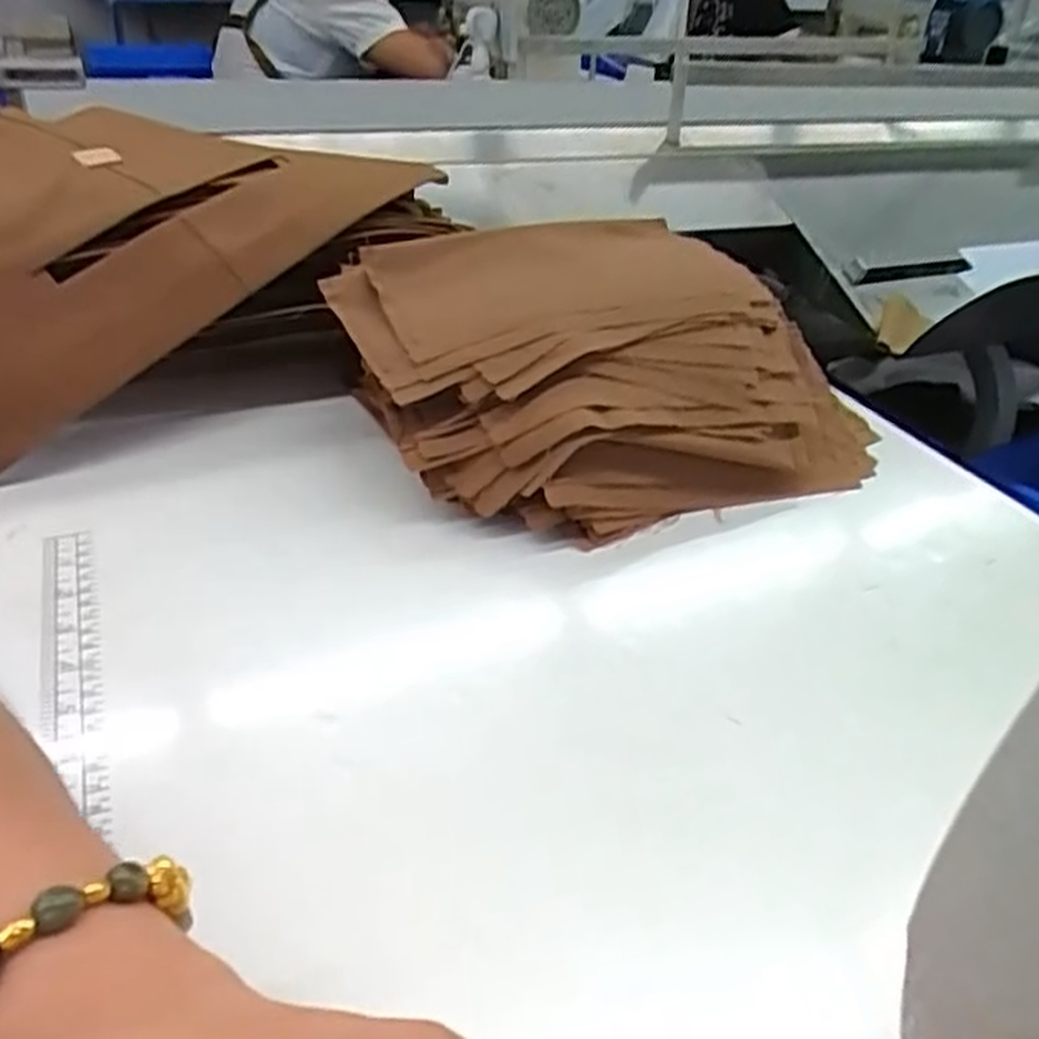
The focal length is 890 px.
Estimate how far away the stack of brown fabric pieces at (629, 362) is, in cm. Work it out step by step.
Opposite edges: (320, 284), (873, 472)
Physical size ≈ 34.6 cm
Size in pixels = √((873 − 320)² + (472 − 284)²) = 584 px
Depth = focal length × physical size / size in pixels = 890 × 34.6 / 584 = 52.7 cm
